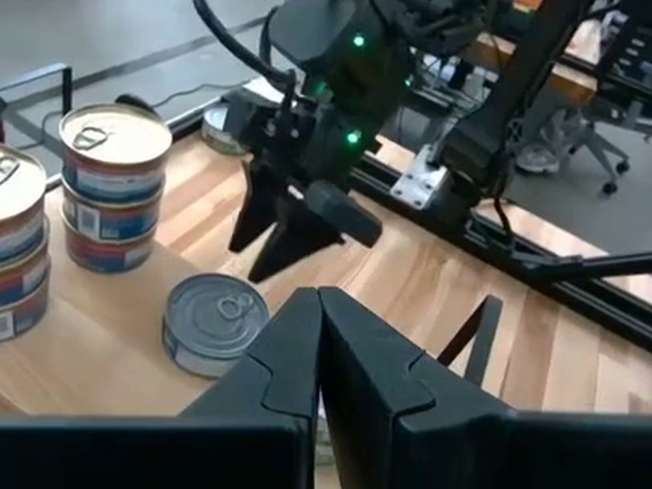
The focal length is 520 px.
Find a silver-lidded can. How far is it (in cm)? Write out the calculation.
Position in the image: (218, 315)
Edge pixels: (176, 362), (240, 280)
Apparent span = √((240 − 176)² + (362 − 280)²) = 104 px
Real span ≈ 8.7 cm
Distance = focal length × real span ÷ apparent span = 520 × 8.7 ÷ 104 = 43.5 cm
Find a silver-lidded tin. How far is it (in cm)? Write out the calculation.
Position in the image: (115, 137)
Edge pixels: (65, 154), (167, 154)
Apparent span = 167 − 65 = 102 px
Real span ≈ 7.7 cm
Distance = focal length × real span ÷ apparent span = 520 × 7.7 ÷ 102 = 39.3 cm
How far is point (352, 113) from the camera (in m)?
0.388
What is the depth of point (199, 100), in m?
2.553
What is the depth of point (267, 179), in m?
0.447
